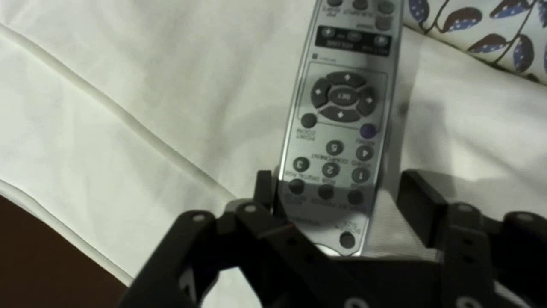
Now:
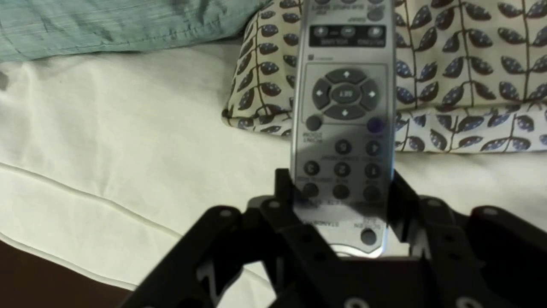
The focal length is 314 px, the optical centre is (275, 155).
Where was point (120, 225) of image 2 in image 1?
[31, 80]
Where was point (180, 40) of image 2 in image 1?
out of view
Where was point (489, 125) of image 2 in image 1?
out of view
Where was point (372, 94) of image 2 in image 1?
moved
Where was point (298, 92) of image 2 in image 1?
moved
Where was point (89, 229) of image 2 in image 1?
out of view
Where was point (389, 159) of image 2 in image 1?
moved
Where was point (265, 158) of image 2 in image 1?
[302, 13]
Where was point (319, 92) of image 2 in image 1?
moved
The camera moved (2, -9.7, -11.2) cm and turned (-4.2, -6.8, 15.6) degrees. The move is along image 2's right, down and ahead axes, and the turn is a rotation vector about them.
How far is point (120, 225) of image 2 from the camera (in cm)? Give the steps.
Same point in image 1: (31, 80)
Lens distortion: small
With the camera's turn undone = (31, 80) rotated by (4.2, 6.8, -15.6) degrees = (70, 122)
Shift in y = 122 - 225 = -103 px
Pixels from centre = 122 - 155 = -33 px
Depth = (focal length * move down - pixels from centre * move ahead) / shift = (314 * (-9.7) - (-33) * (-11.2)) / (-103) = (-3045.8 - 369.6) / (-103) = -3415.4 / (-103) = 33.2 cm
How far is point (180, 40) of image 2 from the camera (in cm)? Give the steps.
Same point in image 1: out of view, so can't triangulate
Depth by eye: about 32.6 cm
